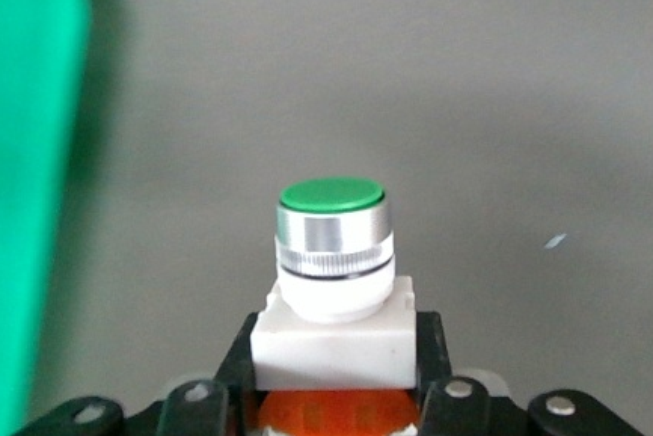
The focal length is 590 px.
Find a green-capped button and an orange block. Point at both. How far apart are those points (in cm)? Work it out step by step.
Green-capped button: at (338, 195), depth ≈ 14.1 cm
Orange block: at (335, 426), depth ≈ 13.6 cm
Gap in the image plane ≈ 5.4 cm
Depth gap = 14.1 - 13.6 = 0.5 cm
Straight-line distance = √(gap in the image plane² + depth gap²) = √(5.4² + 0.5²) = 5.4 cm
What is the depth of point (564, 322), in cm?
33.4
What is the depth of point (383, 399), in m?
0.136
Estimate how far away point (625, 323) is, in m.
0.333
